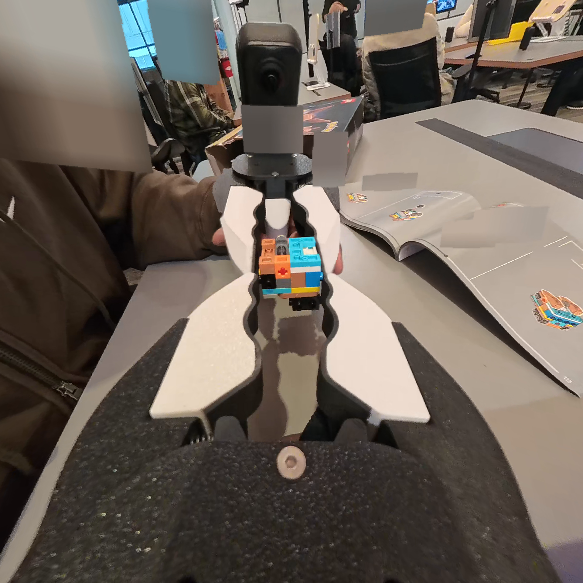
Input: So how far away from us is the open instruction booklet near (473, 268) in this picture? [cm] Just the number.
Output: 21.1
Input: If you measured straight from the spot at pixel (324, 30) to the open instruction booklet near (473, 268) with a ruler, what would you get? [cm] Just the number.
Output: 435.2
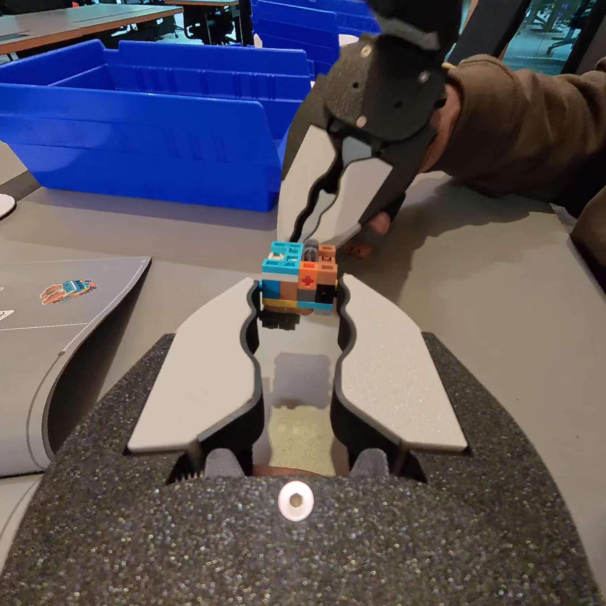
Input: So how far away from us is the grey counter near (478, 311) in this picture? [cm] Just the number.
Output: 22.6
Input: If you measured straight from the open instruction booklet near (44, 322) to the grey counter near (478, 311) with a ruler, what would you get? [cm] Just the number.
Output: 29.9
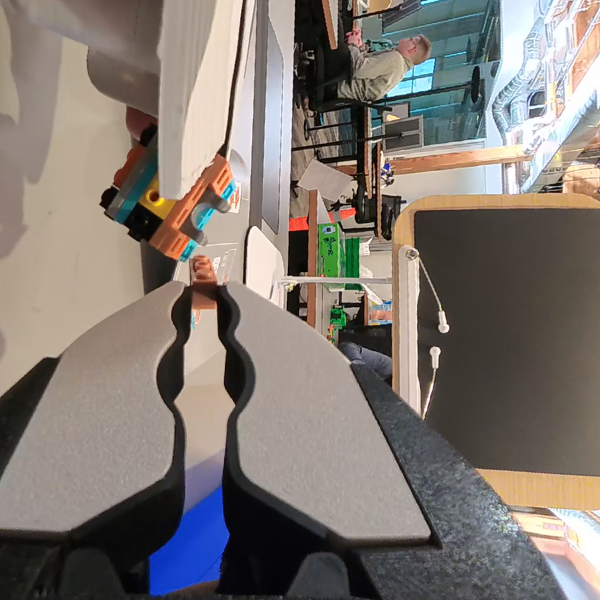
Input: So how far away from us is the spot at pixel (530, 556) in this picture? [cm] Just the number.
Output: 7.0
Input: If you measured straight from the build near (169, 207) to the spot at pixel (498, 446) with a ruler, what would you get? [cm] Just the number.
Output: 50.5
